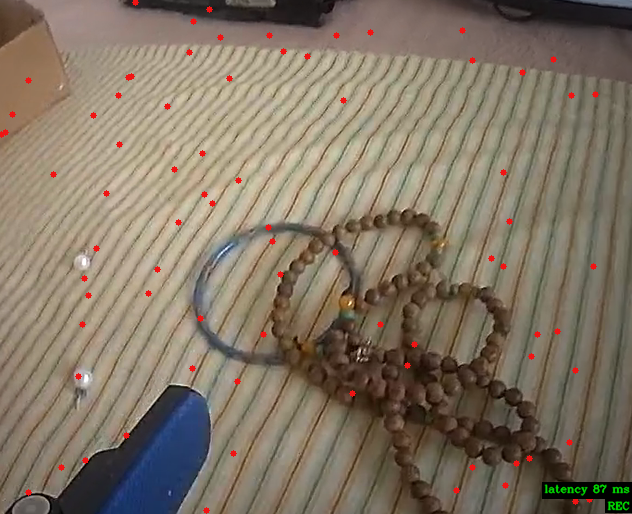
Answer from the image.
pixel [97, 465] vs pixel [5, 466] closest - pixel [97, 465]
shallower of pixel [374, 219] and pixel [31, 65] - pixel [374, 219]
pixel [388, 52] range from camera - 14 inches
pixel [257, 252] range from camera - 10 inches
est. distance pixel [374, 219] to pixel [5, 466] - 8 inches
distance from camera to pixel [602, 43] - 14 inches
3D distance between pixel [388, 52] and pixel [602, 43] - 6 inches
